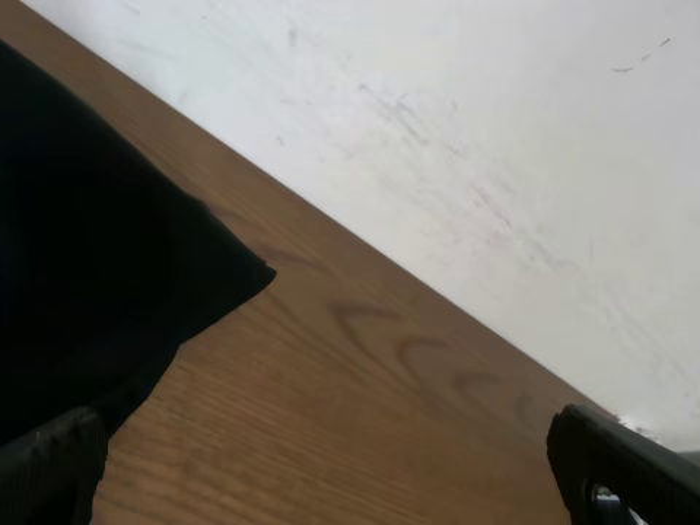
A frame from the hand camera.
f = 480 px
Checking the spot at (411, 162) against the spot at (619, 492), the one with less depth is the spot at (619, 492).
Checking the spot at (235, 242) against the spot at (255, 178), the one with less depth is the spot at (235, 242).
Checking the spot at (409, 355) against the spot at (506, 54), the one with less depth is the spot at (506, 54).
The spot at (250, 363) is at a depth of 15.3 in.
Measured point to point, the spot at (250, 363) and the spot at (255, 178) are 7.3 in apart.
